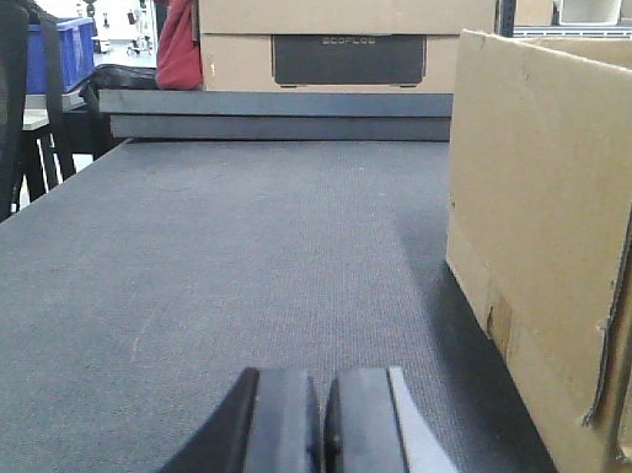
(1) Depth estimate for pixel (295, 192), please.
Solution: 30.9 inches
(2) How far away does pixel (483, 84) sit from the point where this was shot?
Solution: 16.8 inches
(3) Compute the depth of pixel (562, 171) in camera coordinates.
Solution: 11.6 inches
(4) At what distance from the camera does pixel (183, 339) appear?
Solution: 17.4 inches
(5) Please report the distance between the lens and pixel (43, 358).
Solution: 16.6 inches
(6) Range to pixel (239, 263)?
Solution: 22.5 inches
